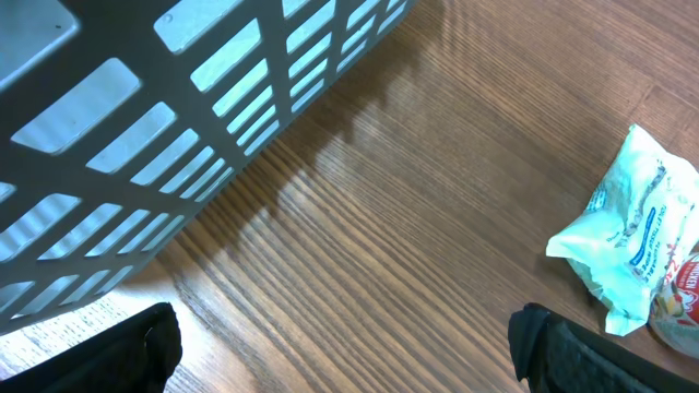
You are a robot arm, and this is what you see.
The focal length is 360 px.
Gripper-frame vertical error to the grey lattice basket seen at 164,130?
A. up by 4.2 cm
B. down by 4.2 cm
A

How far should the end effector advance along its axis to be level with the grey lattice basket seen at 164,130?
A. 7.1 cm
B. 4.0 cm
B

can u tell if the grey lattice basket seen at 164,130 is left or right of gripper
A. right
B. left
B

